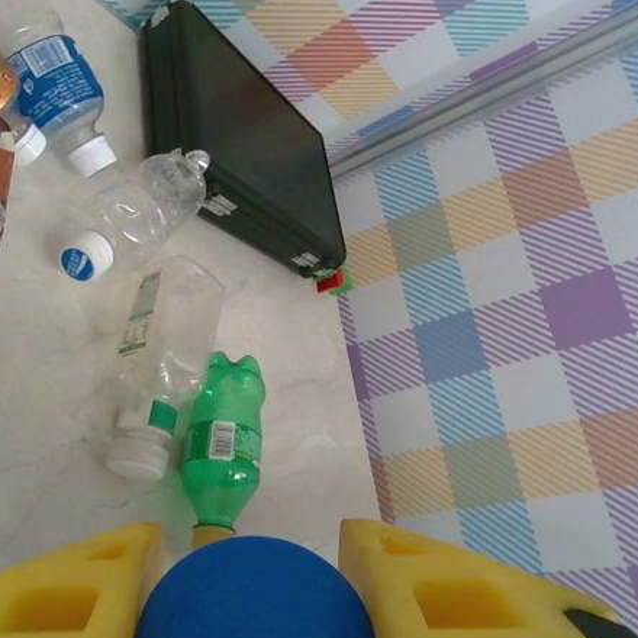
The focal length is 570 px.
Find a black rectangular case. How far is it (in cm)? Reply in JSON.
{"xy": [210, 102], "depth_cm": 53.1}
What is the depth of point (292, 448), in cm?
60.7
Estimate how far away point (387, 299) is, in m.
0.878
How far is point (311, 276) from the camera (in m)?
0.734
